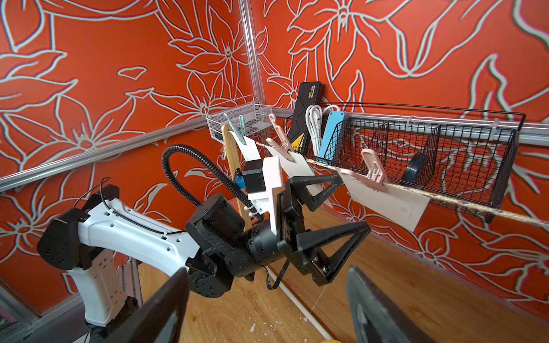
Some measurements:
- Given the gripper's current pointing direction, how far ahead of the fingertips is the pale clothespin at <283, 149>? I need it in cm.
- Along where the gripper points, the separation between its tips and the pale clothespin at <283, 149> is 22.1 centimetres.
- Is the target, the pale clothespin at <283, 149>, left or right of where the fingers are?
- To bring the tool in line with the pale clothespin at <283, 149>, nudge it right.
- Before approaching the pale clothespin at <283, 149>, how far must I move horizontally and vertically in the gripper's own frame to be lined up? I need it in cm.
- To center the pale clothespin at <283, 149> on the tool axis, the gripper moves 2.0 centimetres right and 2.4 centimetres down.
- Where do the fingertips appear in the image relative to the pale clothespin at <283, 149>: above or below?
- The fingertips appear below the pale clothespin at <283, 149> in the image.
